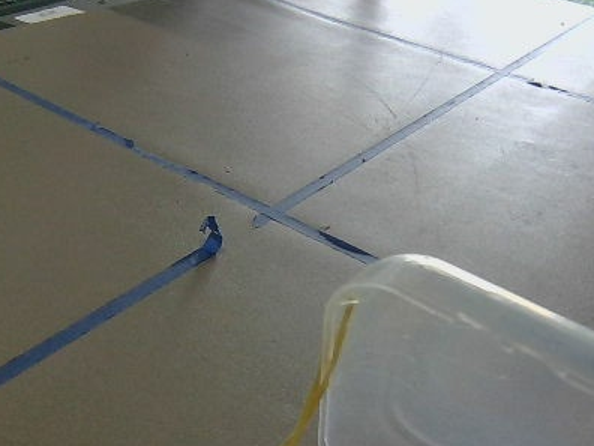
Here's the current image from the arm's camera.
Which of pixel <108, 283> and pixel <453, 137> is the camera farther from? Reply in plain English.
=> As for pixel <108, 283> and pixel <453, 137>, the farther away is pixel <453, 137>.
Seen from the camera, which is farther off, pixel <402, 403> or pixel <518, 207>? Reply in plain English.
=> Comparing pixel <402, 403> with pixel <518, 207>, the object at greater depth is pixel <518, 207>.
What depth does the camera see pixel <552, 69> at? [cm] Reply in plain English.
=> From where the picture was taken, pixel <552, 69> is about 78.8 centimeters away.
